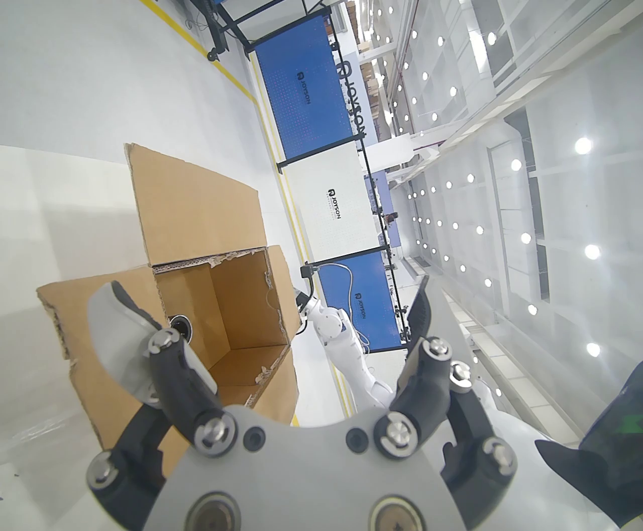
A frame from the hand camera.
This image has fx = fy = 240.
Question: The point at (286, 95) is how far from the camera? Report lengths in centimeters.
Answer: Roughly 291 centimeters.

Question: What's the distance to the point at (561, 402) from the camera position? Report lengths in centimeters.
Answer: Roughly 386 centimeters.

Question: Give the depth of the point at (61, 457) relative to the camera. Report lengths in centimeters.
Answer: The camera is 23 centimeters from the point at (61, 457).

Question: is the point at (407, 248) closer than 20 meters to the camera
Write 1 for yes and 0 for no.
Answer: 1

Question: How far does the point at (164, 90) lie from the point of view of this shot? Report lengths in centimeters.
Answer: I'd say 142 centimeters.

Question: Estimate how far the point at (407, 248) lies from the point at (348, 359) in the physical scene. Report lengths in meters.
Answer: roughly 7.28 meters

